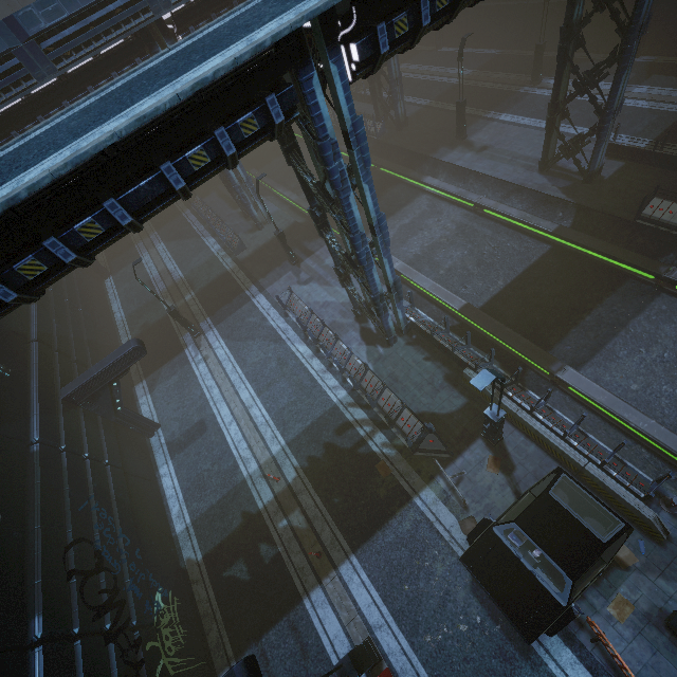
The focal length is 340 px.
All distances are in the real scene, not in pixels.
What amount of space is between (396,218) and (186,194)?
58.1 ft

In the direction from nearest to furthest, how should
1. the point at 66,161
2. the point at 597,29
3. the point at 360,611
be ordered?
the point at 66,161 < the point at 360,611 < the point at 597,29

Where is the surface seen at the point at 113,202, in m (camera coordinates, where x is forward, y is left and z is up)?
(6.77, 4.50, 2.72)

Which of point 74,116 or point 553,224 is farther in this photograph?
point 553,224

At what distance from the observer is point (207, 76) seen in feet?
19.8

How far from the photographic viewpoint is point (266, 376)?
1745cm

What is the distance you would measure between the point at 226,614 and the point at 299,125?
15.9 meters

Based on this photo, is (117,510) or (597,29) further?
(597,29)

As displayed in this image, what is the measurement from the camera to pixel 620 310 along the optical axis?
48.7ft

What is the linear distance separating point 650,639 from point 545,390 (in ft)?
24.7

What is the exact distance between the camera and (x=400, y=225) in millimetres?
22469

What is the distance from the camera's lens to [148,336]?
878 inches

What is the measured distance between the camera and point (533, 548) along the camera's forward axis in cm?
917

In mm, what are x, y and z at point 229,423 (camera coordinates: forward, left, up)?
(16500, 5337, -4151)

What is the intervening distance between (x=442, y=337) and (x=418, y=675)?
10859 millimetres

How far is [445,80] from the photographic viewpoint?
2973 centimetres

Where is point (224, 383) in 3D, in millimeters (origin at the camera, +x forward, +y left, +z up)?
(18000, 6047, -2391)

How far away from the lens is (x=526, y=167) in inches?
797

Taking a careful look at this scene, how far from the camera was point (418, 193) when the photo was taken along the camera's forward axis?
23844 mm

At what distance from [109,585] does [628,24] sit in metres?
26.4

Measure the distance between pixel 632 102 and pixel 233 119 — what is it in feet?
85.2

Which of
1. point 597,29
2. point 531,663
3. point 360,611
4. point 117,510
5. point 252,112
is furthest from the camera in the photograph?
point 597,29

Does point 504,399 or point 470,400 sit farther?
point 470,400
